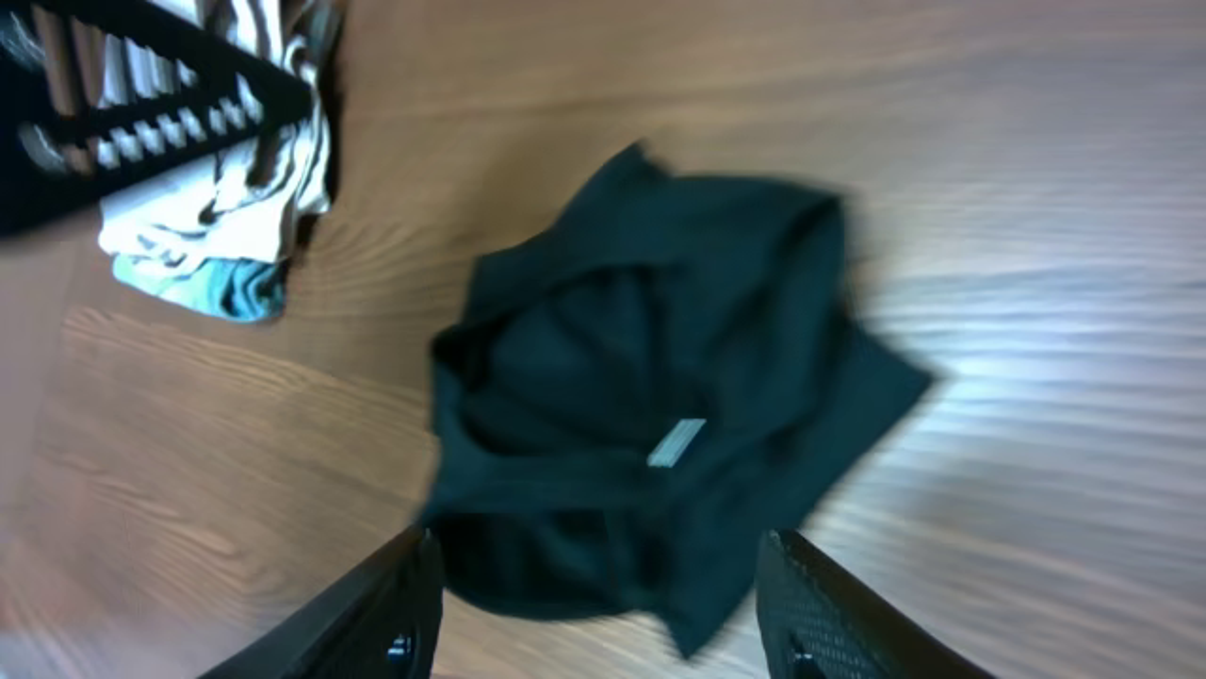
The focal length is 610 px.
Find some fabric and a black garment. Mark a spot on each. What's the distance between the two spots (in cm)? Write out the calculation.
Fabric: at (198, 225), depth ~ 50.6 cm
Black garment: at (654, 319), depth ~ 29.4 cm
Difference in the image plane ~ 37.0 cm
Depth difference = 50.6 - 29.4 = 21.2 cm
Straight-line distance = sqrt(difference in the image plane**2 + depth difference**2) = sqrt(37.0**2 + 21.2**2) = 42.6 cm
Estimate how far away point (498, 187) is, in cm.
42.6
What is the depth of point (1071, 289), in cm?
25.5
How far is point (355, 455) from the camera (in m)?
0.456
